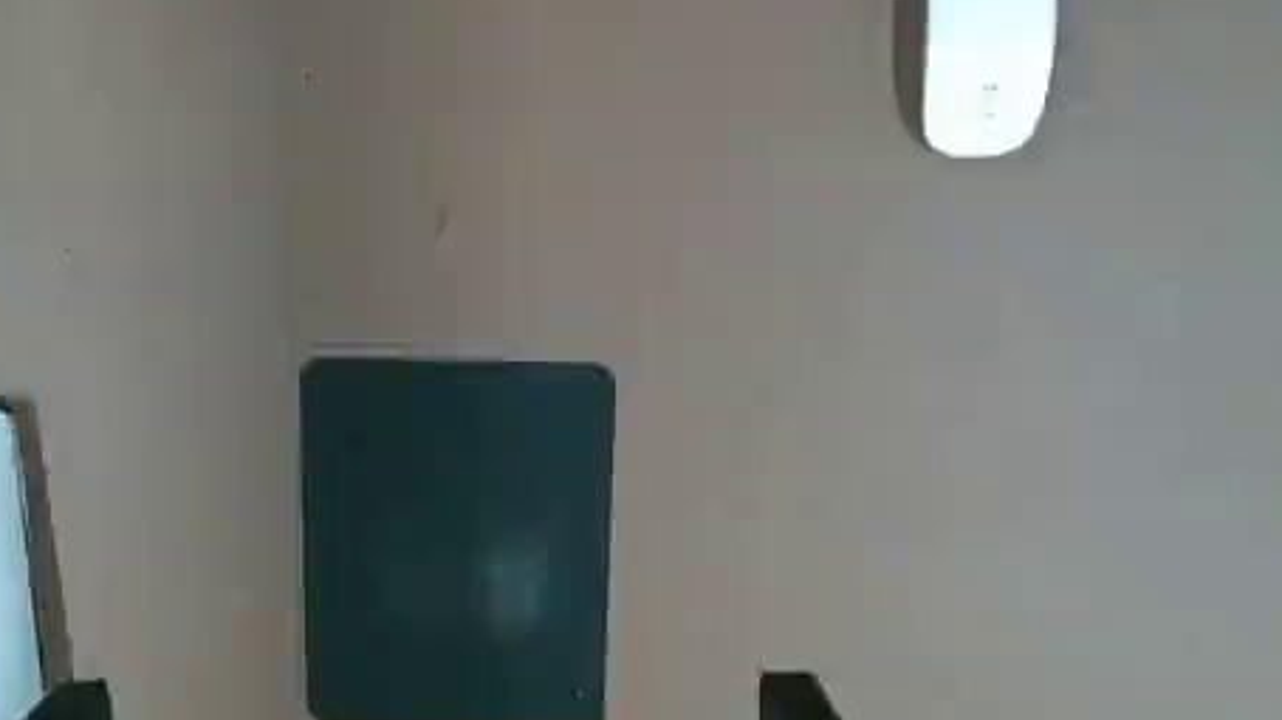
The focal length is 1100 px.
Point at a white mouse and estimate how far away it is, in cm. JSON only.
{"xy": [989, 18], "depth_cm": 50.6}
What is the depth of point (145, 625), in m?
0.60
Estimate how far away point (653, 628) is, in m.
0.59
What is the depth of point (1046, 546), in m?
0.57
